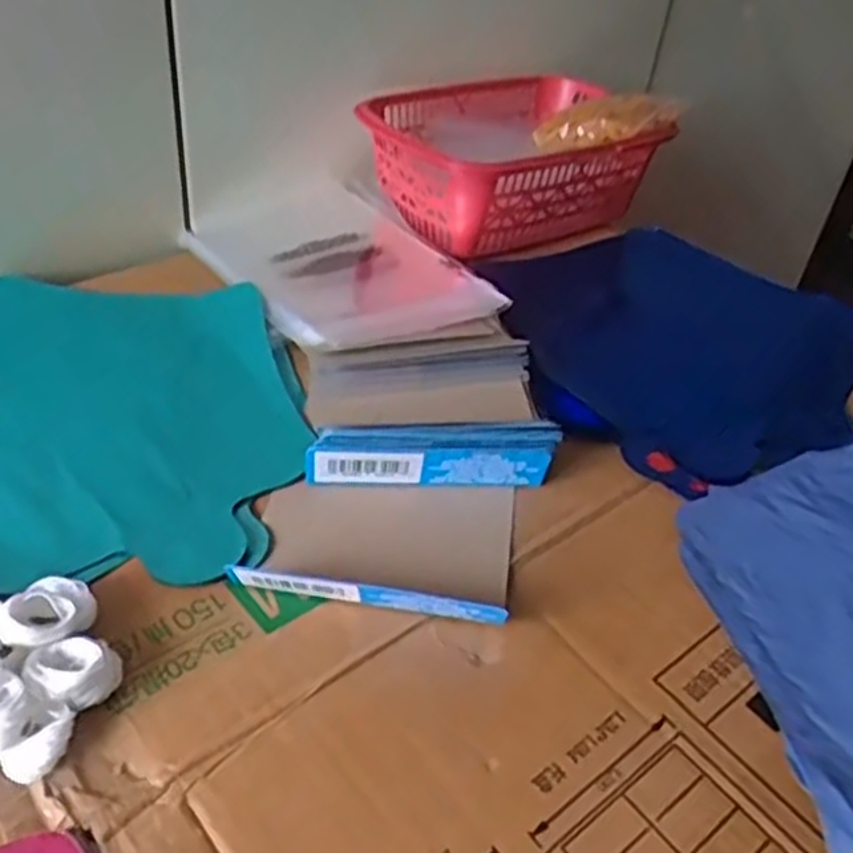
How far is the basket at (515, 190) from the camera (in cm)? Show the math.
Edge pixels: (376, 174), (678, 131)
Physical size: about 22.0 cm
Size in the image = sqrt((678 - 376)^2 + (174 - 131)^2) = 305 px
Focal length: about 890 px
Distance = focal length * physical size / size in the image = 890 * 22.0 / 305 = 64.2 cm
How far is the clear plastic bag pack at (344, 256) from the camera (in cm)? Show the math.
Edge pixels: (181, 235), (508, 306)
Physical size: about 21.6 cm
Size in the image = sqrt((508 - 181)^2 + (306 - 235)^2) = 335 px
Distance = focal length * physical size / size in the image = 890 * 21.6 / 335 = 57.4 cm
